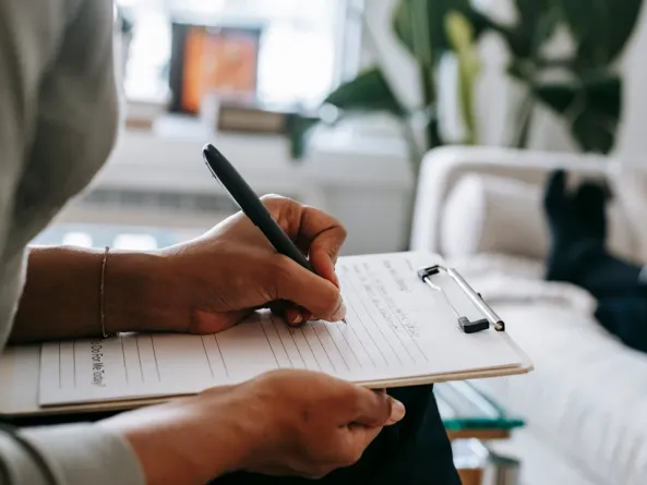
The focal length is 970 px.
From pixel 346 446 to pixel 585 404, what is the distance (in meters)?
0.91

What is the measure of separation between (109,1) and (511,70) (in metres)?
2.15

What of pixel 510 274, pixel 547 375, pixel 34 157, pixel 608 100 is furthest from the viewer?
pixel 608 100

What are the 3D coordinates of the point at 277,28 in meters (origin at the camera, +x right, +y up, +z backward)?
(-0.14, 0.68, -3.09)

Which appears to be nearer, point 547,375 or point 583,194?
point 547,375

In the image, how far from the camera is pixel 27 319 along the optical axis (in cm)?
70

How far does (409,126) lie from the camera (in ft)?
8.94

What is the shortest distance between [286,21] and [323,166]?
0.53 meters

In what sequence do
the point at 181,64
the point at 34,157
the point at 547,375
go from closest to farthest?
the point at 34,157 → the point at 547,375 → the point at 181,64

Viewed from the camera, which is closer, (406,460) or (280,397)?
(280,397)

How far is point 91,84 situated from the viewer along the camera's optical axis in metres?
0.50

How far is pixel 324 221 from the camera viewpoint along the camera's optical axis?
802mm

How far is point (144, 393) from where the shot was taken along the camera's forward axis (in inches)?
24.1

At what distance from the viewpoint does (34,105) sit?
46 centimetres

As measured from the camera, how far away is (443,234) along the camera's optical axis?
2.17 metres

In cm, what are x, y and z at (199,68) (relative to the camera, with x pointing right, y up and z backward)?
(-38, 53, -297)

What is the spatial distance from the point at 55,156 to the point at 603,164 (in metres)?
1.94

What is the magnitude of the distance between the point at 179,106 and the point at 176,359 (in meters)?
2.40

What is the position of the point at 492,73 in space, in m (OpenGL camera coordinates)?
(0.50, 0.50, -2.86)

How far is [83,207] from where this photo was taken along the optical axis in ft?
8.94

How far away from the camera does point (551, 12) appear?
8.13ft

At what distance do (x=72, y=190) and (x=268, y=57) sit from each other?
262cm
